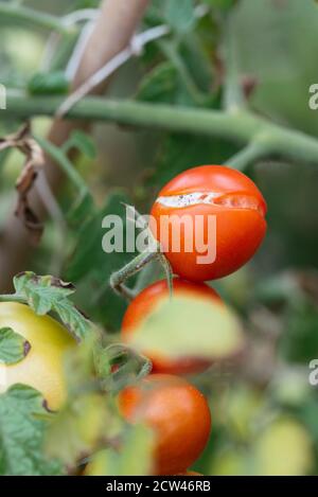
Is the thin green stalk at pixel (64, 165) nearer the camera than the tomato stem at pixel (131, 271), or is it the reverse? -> The tomato stem
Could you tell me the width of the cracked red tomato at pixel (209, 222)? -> 3.8 cm
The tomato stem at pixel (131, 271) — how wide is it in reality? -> 0.4 cm
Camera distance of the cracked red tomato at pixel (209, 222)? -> 43.6 cm
